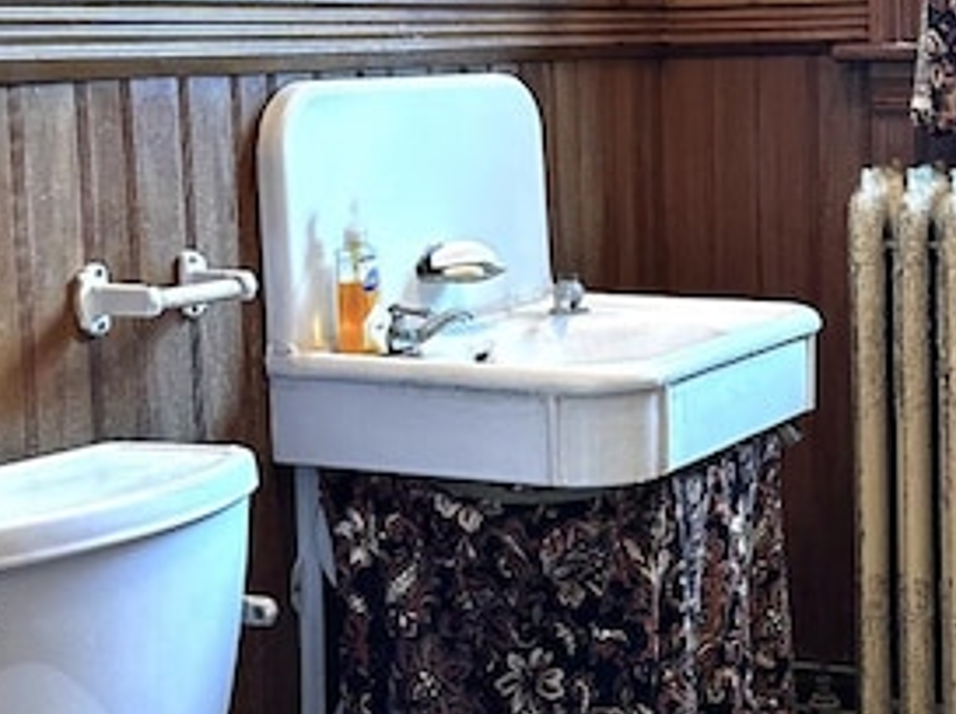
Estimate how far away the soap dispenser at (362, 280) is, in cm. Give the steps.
Edge pixels: (356, 222), (358, 354)
Physical span ≈ 16.2 cm
Span in the image = sqrt((358 - 356)^2 + (354 - 222)^2) = 132 px
Focal length ≈ 2030 px
Depth = focal length * physical span / span in the image = 2030 * 16.2 / 132 = 249.1 cm
